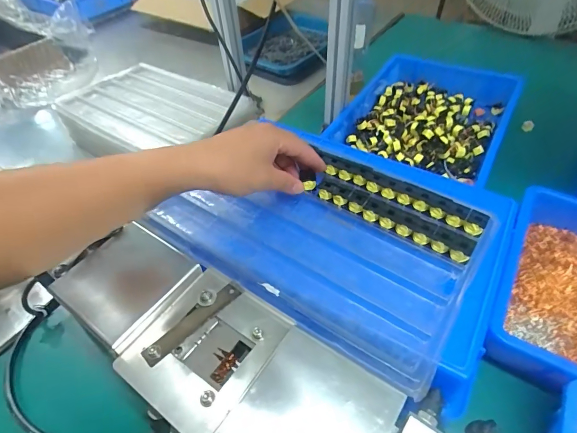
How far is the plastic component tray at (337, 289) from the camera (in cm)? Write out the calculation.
Opposite edges: (153, 209), (432, 383)
Real size ≈ 32.8 cm
Size in pixels = √((432 − 153)² + (383 − 209)²) = 329 px
Focal length ≈ 360 px
Depth = focal length × real size / size in pixels = 360 × 32.8 / 329 = 35.9 cm
